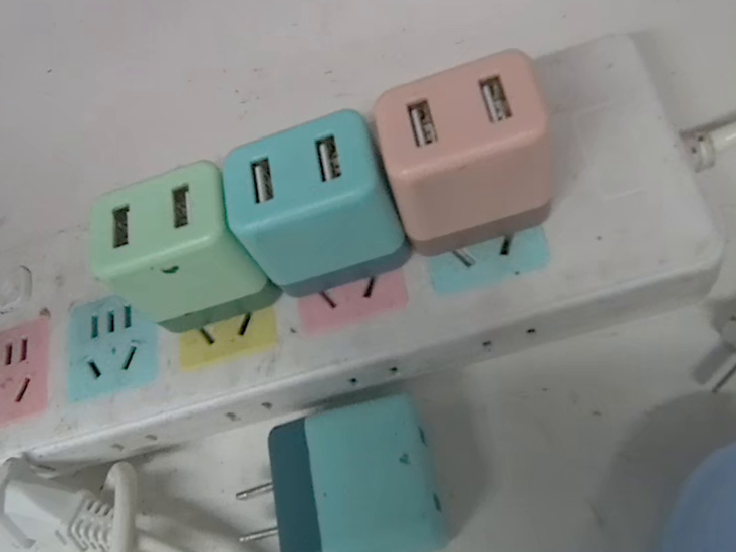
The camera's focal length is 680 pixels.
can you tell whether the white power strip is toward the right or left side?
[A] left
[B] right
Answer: [A] left
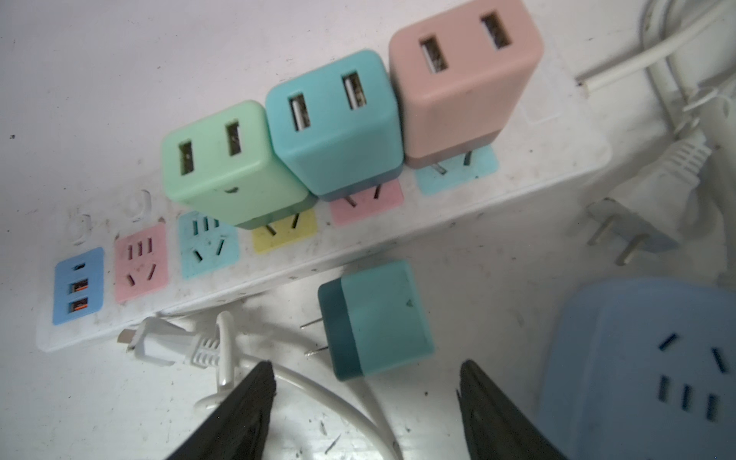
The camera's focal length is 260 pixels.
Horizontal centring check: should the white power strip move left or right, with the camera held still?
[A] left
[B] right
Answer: [A] left
